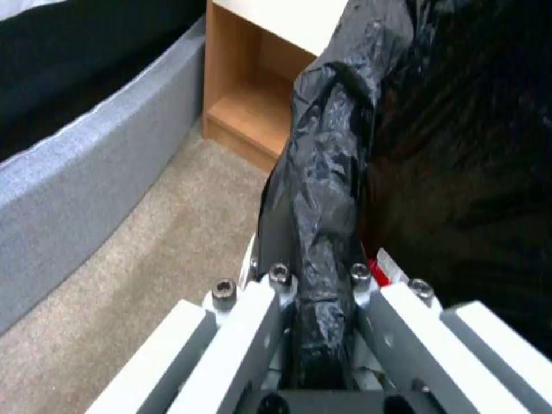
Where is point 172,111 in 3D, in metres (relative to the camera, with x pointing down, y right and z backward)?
(-0.157, -0.234, -0.631)

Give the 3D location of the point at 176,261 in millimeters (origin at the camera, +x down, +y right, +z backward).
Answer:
(84, -199, -557)

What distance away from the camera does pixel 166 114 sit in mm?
610

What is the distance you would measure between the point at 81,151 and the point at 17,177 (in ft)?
0.266

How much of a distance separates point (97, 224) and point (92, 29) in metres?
0.246

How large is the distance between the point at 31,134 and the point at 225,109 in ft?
1.396

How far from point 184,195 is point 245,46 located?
1.174 ft

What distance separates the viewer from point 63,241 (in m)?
0.449

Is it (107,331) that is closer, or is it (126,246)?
(107,331)

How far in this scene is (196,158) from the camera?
0.723 metres

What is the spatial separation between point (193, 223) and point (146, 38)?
0.954ft

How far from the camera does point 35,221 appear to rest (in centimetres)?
39.4

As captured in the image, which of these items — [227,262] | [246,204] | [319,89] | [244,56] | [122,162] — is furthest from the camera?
[244,56]

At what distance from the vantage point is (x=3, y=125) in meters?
0.367

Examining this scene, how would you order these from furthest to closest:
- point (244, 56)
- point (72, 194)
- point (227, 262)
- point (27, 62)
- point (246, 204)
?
1. point (244, 56)
2. point (246, 204)
3. point (227, 262)
4. point (72, 194)
5. point (27, 62)

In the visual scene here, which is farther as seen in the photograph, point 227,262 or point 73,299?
point 227,262

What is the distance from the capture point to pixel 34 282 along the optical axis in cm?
42.9

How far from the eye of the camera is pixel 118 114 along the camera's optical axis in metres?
0.482

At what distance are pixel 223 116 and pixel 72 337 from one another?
478mm

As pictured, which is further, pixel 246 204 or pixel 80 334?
pixel 246 204

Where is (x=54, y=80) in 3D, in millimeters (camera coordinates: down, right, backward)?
(-135, -322, -402)

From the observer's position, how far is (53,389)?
40.0cm

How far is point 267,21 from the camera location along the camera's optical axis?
0.553 metres
